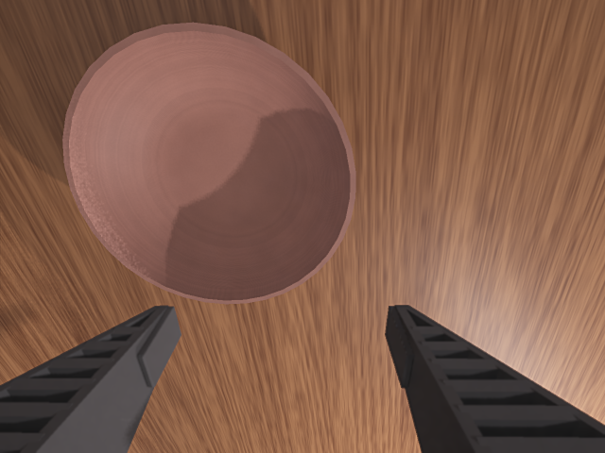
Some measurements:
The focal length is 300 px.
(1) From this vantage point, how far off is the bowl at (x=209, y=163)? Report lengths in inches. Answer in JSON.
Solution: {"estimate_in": 7.3}
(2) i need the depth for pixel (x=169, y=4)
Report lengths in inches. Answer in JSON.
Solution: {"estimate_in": 6.0}
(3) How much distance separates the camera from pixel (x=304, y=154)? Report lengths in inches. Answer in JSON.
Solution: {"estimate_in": 6.9}
